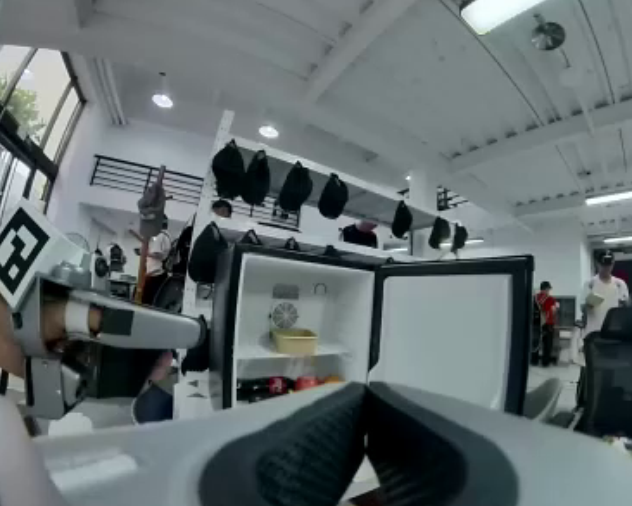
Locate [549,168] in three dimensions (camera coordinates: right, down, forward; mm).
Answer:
(2992, -1136, 2458)

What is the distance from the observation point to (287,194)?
1.329m

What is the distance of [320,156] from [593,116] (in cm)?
296.7

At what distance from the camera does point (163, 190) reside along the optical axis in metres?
1.273

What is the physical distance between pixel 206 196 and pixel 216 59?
1406mm

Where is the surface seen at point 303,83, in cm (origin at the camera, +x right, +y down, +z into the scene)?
(-15.9, -148.3, 208.0)

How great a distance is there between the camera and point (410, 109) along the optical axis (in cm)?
223.6

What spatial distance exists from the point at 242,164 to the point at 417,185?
220.5 cm

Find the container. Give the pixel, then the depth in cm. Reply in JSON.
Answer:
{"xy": [294, 342], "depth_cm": 65.4}

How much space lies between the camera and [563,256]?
10.525 feet

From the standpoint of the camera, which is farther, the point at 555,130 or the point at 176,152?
the point at 176,152

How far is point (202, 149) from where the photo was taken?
15.052ft

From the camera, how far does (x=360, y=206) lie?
1.961 meters

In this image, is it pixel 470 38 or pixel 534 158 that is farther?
pixel 534 158

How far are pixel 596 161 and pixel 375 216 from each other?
302.7cm

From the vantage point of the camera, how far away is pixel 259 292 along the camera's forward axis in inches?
31.75

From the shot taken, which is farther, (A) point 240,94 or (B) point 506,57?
(A) point 240,94

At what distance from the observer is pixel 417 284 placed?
0.612 meters
